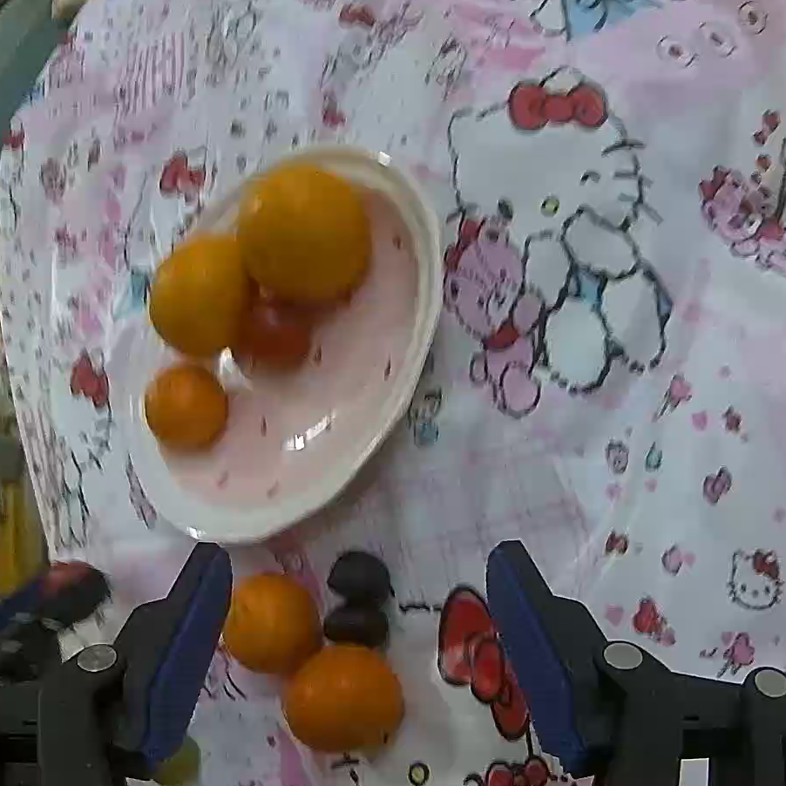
Q: How much distance separates the camera from the dark fruit at <361, 626>? Round it.
A: 19 centimeters.
Q: the small red tomato at <274, 338> how wide
Round it.
A: 3 centimeters.
Q: Can you tell me whether the pink cartoon-print cloth at <734, 114> or the plate at <298, 437> is closer to the camera?
A: The pink cartoon-print cloth.
Q: So how far away from us is the small red tomato at <274, 338> in this picture? Round it.
A: 24 centimeters.
